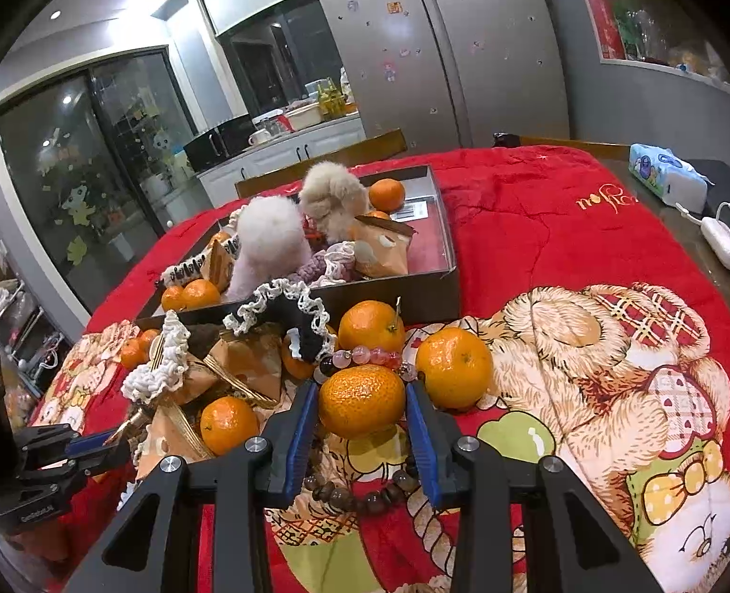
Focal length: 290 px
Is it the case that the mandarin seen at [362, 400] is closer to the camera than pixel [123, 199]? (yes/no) yes
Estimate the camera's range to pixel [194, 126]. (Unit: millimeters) Maybe 1809 millimeters.
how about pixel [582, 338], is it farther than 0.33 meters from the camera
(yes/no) no
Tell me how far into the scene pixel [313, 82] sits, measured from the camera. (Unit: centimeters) I'd say 152.9 centimeters.
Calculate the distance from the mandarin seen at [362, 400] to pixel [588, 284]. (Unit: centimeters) Roughly 17.9 centimeters.
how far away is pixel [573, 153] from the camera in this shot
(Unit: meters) Roughly 0.346 meters from the viewpoint.
